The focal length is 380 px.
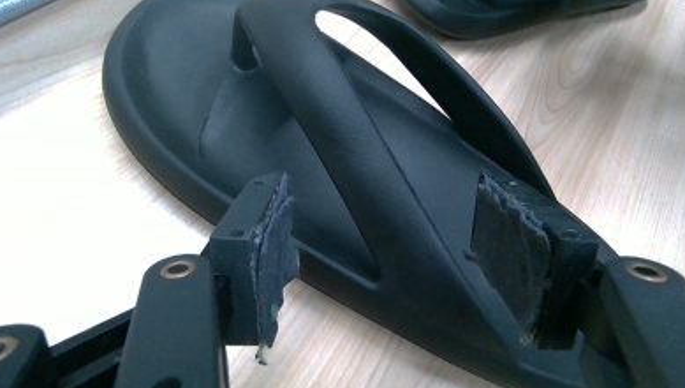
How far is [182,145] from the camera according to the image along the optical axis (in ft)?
0.529

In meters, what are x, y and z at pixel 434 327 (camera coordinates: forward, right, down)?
(0.144, 0.035, 0.050)

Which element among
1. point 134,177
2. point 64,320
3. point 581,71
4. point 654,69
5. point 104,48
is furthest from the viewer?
point 654,69

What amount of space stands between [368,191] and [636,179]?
215 millimetres

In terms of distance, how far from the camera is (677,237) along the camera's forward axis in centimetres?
23.4

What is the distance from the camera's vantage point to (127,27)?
0.577 ft

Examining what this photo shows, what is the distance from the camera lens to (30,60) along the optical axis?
0.580ft

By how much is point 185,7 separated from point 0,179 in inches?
4.36

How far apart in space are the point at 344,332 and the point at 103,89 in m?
0.151

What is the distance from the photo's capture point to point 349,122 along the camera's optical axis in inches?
5.32

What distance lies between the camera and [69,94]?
0.175 metres

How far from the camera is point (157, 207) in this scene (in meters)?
0.163

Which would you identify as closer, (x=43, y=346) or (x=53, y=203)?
(x=43, y=346)

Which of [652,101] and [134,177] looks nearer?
[134,177]

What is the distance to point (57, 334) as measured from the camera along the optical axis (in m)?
0.135

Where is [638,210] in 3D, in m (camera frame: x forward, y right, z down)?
(0.235, 0.185, 0.011)

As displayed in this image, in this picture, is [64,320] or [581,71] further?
[581,71]

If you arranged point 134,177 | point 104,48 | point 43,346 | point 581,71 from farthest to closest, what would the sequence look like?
point 581,71
point 104,48
point 134,177
point 43,346

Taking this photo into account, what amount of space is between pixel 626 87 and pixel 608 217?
0.126 m

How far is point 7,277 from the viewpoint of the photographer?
0.457 feet

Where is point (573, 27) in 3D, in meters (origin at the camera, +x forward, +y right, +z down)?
(0.302, 0.184, -0.133)

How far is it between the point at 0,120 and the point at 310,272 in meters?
0.146

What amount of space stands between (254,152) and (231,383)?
0.093m
